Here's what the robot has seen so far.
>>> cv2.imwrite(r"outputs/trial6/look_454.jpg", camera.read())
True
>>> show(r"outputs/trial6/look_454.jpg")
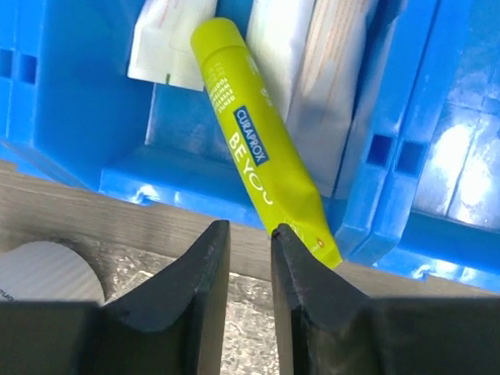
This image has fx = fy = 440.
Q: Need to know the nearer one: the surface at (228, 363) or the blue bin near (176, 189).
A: the blue bin near (176, 189)
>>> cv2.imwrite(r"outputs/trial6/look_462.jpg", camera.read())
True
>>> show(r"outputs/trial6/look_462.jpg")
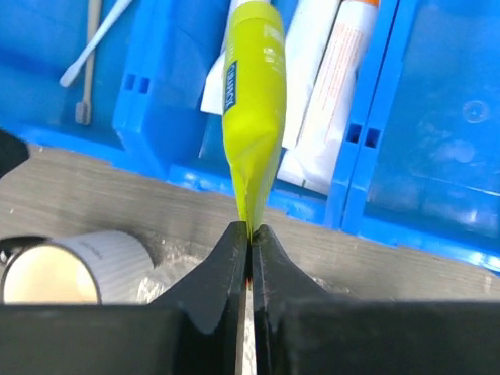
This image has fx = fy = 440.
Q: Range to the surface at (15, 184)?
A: ~452 mm
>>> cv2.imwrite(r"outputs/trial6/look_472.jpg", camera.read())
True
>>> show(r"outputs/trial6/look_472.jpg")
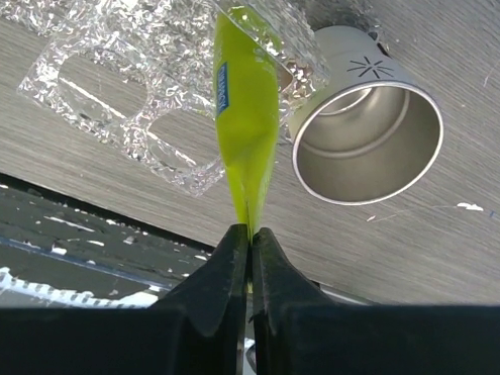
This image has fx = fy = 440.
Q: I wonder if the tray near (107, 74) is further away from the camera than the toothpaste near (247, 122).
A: yes
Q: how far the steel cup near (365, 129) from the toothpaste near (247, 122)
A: ~153 mm
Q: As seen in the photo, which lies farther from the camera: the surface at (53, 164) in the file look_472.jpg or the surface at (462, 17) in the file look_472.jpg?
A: the surface at (53, 164) in the file look_472.jpg
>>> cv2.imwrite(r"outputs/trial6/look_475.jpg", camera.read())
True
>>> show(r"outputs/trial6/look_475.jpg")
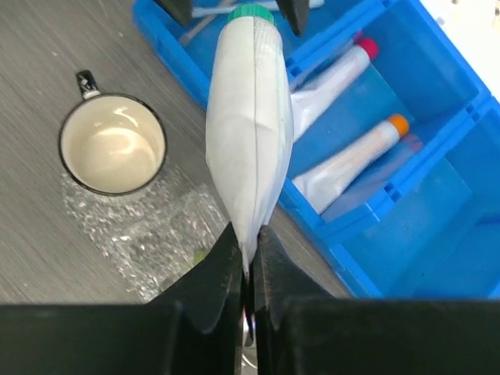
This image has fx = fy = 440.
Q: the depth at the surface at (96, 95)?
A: ~370 mm
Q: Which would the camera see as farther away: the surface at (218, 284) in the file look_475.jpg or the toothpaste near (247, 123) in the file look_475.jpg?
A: the toothpaste near (247, 123) in the file look_475.jpg
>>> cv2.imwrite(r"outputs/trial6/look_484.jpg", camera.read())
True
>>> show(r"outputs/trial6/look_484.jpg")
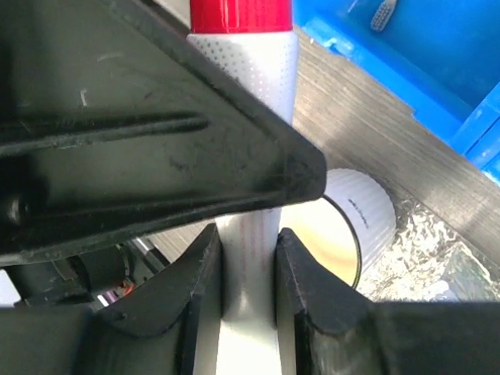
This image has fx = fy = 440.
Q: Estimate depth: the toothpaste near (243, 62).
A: ~105 mm
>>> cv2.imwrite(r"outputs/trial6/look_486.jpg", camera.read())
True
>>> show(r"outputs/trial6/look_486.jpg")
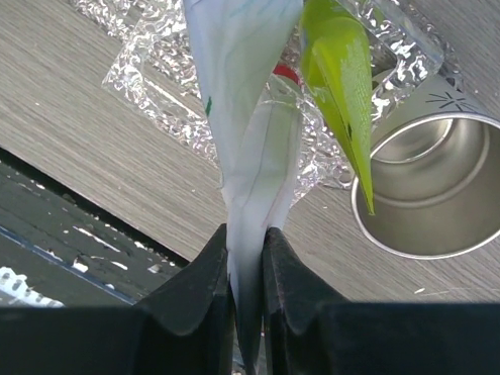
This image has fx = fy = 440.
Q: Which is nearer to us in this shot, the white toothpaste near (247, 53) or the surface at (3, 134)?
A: the white toothpaste near (247, 53)
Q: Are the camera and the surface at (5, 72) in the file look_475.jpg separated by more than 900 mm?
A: no
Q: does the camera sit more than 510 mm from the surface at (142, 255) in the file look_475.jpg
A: no
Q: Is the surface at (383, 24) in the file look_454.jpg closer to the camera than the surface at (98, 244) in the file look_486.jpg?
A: yes
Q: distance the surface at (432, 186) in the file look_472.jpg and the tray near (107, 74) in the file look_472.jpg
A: ~270 mm
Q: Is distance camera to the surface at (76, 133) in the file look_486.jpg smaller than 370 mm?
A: yes
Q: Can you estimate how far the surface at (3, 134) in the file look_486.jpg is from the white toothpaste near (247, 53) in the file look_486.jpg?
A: ~243 mm
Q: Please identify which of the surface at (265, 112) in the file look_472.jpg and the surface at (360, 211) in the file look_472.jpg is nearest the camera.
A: the surface at (265, 112) in the file look_472.jpg
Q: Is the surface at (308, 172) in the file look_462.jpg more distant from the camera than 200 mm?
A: yes
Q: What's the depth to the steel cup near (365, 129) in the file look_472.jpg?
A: ~283 mm
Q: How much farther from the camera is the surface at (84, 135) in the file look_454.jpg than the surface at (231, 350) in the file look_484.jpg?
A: 76 mm
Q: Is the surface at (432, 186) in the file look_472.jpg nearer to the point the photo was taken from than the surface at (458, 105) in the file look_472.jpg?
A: no
